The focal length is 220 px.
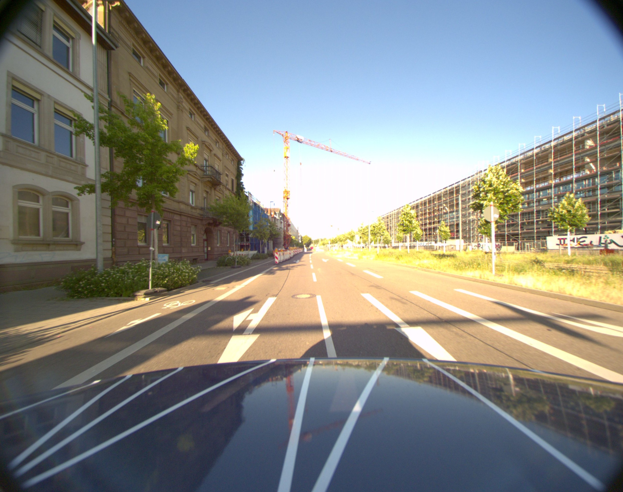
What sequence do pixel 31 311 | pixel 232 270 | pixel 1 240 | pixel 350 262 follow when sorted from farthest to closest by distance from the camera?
pixel 350 262, pixel 232 270, pixel 1 240, pixel 31 311

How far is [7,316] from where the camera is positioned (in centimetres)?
552

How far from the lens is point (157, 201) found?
27.3ft

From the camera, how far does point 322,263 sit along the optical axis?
21223 millimetres

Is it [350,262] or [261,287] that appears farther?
[350,262]

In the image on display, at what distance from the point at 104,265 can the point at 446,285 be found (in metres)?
15.9

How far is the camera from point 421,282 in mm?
9263

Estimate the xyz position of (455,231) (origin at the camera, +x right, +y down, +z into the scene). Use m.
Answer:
(44.61, -5.13, 68.24)

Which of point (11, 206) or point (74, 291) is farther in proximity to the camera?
point (11, 206)

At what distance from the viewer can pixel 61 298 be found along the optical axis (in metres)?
7.23

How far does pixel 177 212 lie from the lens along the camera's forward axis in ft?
55.4

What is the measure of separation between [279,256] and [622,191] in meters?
49.5

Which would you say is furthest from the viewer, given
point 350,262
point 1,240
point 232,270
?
point 350,262

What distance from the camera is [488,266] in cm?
1075

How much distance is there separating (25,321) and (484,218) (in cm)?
1391

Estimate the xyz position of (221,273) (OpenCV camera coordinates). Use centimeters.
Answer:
(-626, 171, 1500)

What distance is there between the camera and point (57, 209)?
9295 mm

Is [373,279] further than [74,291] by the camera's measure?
Yes

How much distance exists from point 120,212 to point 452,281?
16989mm

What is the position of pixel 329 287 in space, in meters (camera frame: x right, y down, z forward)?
(0.69, 1.60, 8.97)

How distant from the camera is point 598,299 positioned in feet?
17.9

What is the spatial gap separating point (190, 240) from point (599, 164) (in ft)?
201

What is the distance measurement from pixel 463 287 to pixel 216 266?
16844 mm
